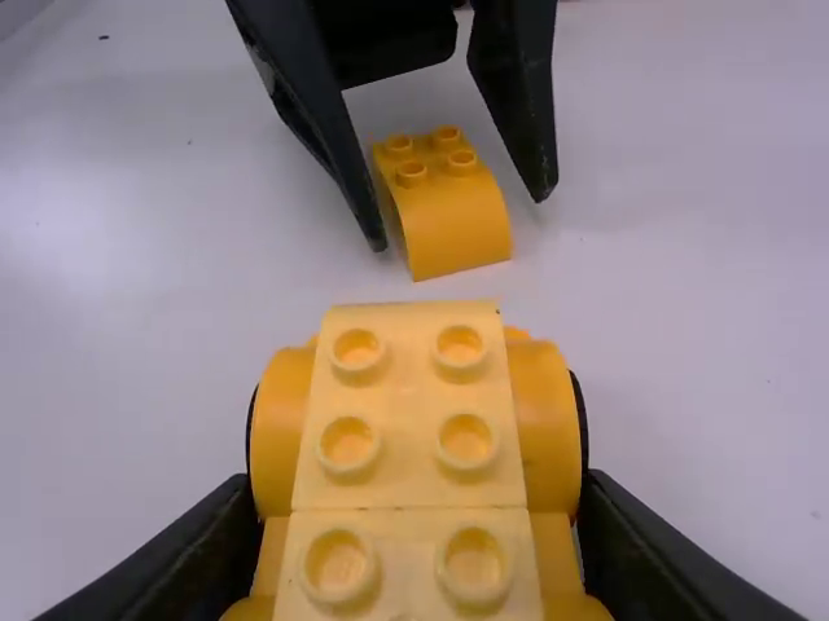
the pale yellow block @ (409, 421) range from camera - 7.5 cm
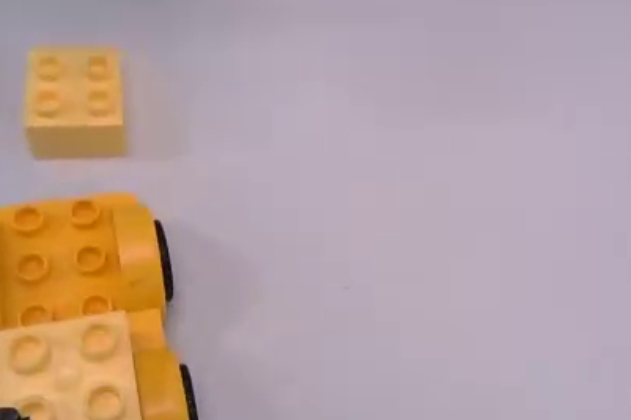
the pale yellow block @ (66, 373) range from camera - 15.0 cm
